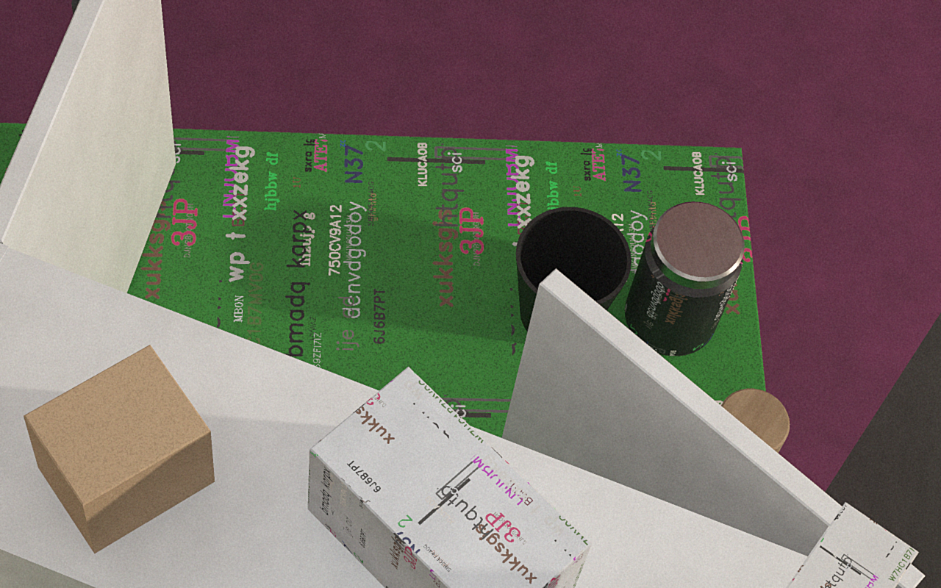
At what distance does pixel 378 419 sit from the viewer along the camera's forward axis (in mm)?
919

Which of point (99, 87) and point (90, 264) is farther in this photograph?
point (90, 264)

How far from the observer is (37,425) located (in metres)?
0.92

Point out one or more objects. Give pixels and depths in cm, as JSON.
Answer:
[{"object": "box", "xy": [121, 447], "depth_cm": 91.4}]

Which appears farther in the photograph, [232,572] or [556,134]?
[556,134]

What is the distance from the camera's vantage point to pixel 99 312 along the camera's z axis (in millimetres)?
1020

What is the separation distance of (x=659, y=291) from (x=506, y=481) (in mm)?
435

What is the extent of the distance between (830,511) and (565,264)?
43.3cm

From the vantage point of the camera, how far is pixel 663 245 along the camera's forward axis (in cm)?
130.1

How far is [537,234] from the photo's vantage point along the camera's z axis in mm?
1352

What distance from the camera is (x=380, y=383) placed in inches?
53.61

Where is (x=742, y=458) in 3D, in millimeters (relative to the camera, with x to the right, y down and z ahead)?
(145, 88, 1018)

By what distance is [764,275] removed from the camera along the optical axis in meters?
2.32

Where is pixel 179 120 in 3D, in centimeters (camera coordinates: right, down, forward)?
(-36.1, -21.5, 235.6)

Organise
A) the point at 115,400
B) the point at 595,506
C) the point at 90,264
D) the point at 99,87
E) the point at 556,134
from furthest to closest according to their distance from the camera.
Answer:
1. the point at 556,134
2. the point at 90,264
3. the point at 99,87
4. the point at 595,506
5. the point at 115,400

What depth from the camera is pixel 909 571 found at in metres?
0.99

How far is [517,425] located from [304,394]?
0.755 ft

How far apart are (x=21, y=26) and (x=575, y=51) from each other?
0.71 meters
